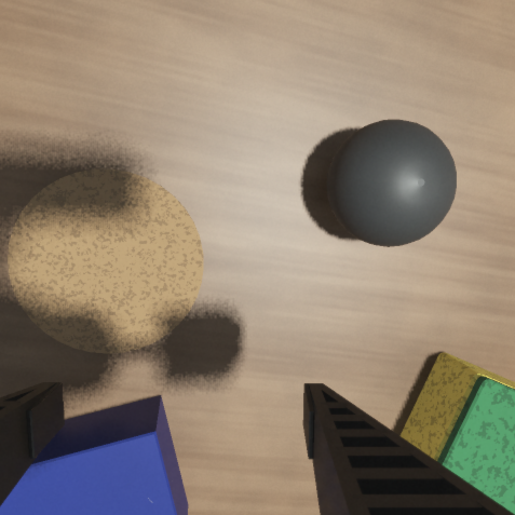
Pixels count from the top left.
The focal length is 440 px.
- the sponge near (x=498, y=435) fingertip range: 16.0 cm
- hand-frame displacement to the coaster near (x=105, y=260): 4.8 cm left, 4.0 cm up, 6.4 cm forward
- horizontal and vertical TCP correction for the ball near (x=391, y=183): 7.7 cm right, 7.5 cm up
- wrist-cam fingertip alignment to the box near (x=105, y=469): 4.0 cm left, 4.4 cm down
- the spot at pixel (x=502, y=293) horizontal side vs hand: right
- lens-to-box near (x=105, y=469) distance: 18.6 cm
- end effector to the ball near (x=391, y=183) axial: 3.4 cm
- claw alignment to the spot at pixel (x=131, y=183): 3.5 cm left, 7.6 cm up
